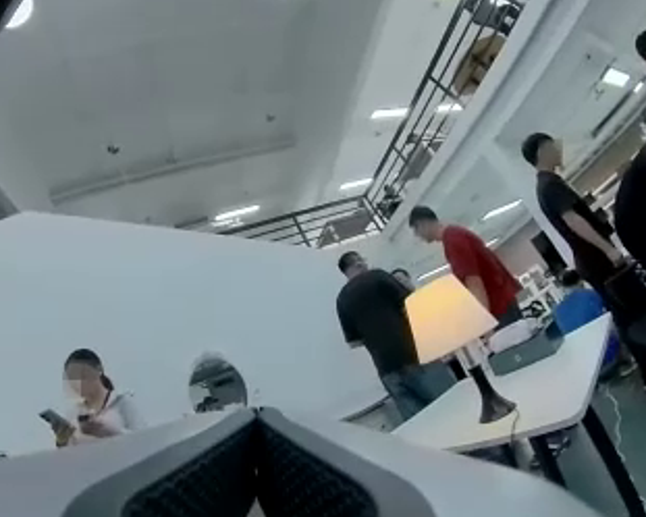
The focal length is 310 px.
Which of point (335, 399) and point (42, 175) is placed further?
point (42, 175)

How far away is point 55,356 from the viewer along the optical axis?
1800 mm

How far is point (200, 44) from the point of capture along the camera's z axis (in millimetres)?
3516

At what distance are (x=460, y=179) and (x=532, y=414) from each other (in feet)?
12.117

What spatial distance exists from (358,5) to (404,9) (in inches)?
25.72

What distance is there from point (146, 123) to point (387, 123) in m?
4.194

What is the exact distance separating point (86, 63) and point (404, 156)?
4.669 meters

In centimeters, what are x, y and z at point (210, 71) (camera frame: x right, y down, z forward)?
(-154.2, -273.2, 395.3)

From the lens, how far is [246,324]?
102.99 inches

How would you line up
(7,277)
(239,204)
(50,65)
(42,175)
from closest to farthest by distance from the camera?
1. (7,277)
2. (50,65)
3. (42,175)
4. (239,204)

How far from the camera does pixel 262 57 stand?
4088 mm

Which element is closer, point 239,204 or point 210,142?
point 210,142

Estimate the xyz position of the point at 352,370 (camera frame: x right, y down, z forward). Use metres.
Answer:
(0.281, 1.020, 2.805)

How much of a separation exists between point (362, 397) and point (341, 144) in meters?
4.724

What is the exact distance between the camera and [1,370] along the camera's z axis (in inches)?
60.61

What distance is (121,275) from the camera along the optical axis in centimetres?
233.4

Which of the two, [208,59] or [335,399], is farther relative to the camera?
[208,59]

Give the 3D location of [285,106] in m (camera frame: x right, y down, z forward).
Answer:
(-0.582, -2.594, 5.037)

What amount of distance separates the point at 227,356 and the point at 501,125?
353.3 centimetres

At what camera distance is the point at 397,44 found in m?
4.269

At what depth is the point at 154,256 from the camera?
2.549 m

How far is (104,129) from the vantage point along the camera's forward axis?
3.915 metres

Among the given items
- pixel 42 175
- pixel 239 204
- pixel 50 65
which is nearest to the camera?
pixel 50 65
